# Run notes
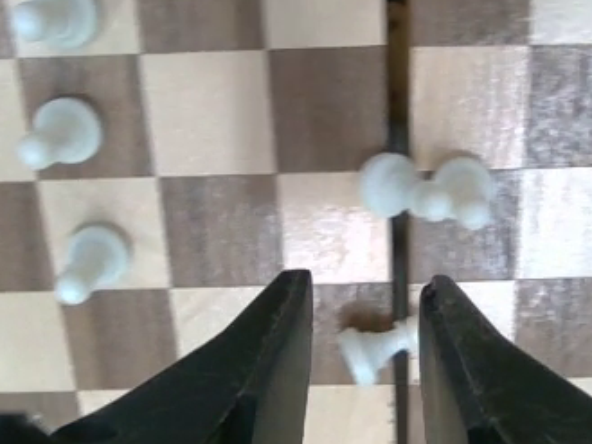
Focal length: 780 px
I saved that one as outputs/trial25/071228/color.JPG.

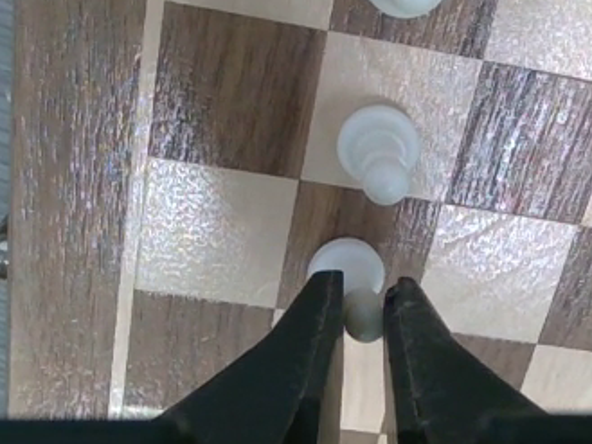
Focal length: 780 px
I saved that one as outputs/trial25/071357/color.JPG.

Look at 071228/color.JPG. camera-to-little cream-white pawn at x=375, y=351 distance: 19.7 centimetres
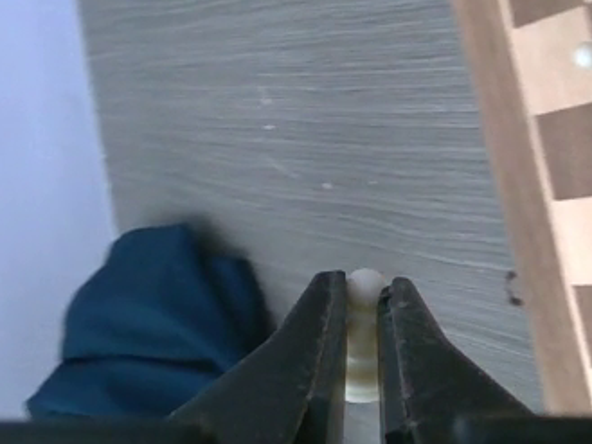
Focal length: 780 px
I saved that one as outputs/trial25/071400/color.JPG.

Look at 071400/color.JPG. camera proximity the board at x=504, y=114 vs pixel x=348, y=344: Pixel x=348, y=344
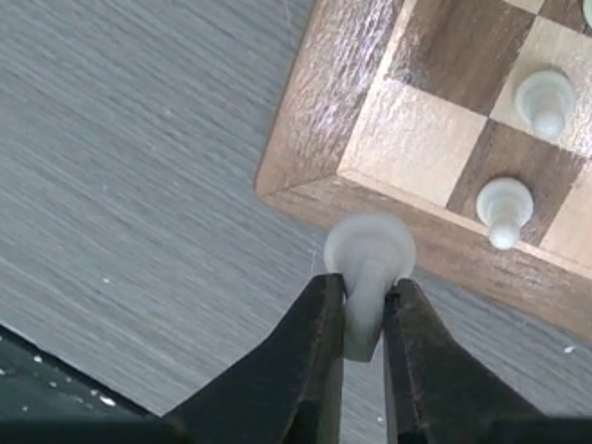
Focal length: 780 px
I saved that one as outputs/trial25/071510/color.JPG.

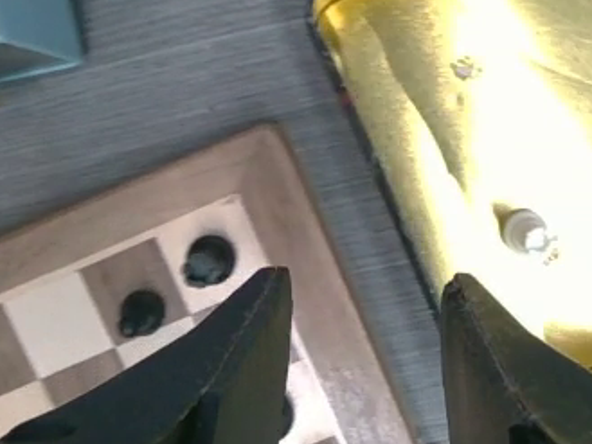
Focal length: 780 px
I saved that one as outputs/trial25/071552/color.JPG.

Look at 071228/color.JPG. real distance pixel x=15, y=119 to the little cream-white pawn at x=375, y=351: 10.5 centimetres
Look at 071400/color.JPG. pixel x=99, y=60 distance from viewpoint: 61.0 centimetres
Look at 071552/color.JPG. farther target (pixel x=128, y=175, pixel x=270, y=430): Pixel x=128, y=175
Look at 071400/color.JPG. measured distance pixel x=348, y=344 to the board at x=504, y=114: 18.7 centimetres
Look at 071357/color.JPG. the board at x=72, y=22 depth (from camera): 14.3 centimetres
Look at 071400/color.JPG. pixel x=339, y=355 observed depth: 10.2 centimetres
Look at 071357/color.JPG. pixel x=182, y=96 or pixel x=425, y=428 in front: Pixel x=425, y=428
